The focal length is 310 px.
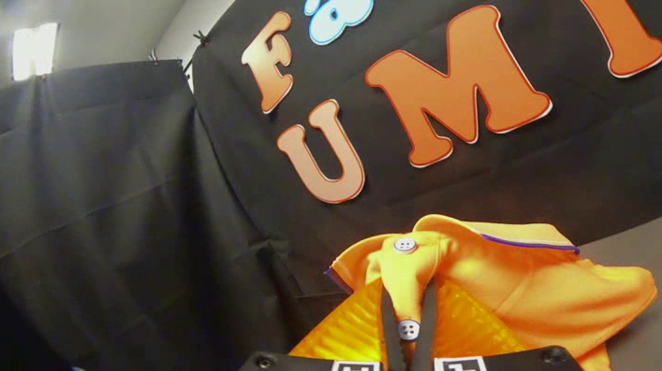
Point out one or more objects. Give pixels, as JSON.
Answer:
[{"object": "cloth", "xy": [409, 275]}, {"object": "orange shirt", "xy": [540, 281]}]

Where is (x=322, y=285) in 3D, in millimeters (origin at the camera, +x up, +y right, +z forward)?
(-458, -52, 1177)

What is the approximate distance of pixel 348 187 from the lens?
964 millimetres

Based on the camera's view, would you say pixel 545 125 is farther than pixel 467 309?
Yes

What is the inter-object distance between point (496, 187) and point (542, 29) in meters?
0.454

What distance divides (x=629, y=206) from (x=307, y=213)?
3.373 ft

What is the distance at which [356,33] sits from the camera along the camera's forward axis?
31.04 inches

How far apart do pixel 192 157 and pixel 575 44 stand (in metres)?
1.418

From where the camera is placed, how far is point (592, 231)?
54.2 centimetres

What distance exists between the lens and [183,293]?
0.990 meters

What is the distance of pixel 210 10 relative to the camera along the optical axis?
2006mm

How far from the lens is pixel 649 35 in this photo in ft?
0.974

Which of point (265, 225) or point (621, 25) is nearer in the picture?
point (621, 25)

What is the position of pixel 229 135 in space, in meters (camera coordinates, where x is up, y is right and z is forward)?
(0.229, -0.445, 1.265)

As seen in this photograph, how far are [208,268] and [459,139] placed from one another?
1.029 meters

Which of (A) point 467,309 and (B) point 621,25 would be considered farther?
(B) point 621,25

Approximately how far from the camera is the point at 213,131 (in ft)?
4.326

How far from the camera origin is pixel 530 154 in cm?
58.7
